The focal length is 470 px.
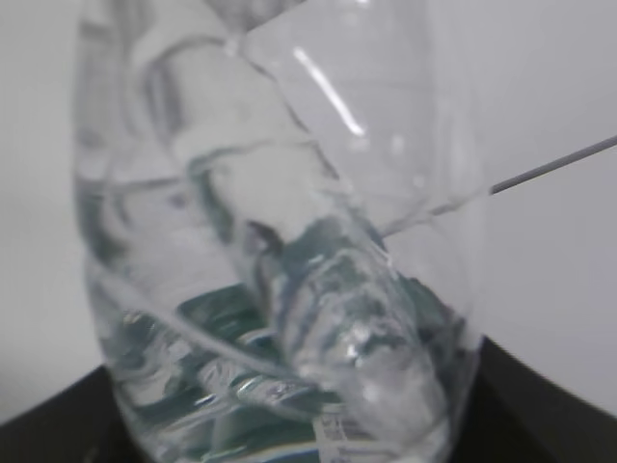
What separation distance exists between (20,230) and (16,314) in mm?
48

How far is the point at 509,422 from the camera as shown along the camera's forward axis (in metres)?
0.06

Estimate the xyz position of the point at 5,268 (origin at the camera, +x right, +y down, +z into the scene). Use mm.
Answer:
(-145, 26, 227)

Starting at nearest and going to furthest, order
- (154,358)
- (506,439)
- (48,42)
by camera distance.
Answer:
(506,439), (154,358), (48,42)

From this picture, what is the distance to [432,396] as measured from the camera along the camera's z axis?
9.1 centimetres

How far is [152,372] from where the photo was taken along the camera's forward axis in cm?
8.1

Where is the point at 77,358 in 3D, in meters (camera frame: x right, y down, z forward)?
(-0.117, 0.073, 0.240)

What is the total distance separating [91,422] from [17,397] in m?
0.18

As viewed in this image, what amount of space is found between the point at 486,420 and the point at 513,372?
16 millimetres

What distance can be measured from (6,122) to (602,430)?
1.008 ft

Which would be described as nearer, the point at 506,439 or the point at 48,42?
the point at 506,439

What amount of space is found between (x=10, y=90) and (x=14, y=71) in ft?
0.06

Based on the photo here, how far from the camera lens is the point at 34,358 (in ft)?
0.72

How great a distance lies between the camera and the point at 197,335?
9.9cm

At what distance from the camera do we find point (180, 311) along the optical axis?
0.10 metres

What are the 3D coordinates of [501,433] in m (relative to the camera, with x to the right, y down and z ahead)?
(0.025, 0.028, 0.062)

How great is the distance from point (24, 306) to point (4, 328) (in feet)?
0.05

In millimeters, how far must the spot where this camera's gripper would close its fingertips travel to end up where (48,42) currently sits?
306

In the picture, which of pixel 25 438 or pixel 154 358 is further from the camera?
pixel 154 358

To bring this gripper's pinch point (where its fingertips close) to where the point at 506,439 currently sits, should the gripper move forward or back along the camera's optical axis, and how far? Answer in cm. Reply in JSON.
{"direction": "back", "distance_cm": 6.1}

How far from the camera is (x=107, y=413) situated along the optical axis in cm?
6.9

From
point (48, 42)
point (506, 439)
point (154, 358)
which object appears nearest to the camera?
point (506, 439)

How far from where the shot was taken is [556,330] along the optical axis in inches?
11.64

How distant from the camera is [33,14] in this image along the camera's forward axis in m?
0.33

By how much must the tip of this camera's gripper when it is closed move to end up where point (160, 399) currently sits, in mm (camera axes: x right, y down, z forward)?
(-24, 5, -43)
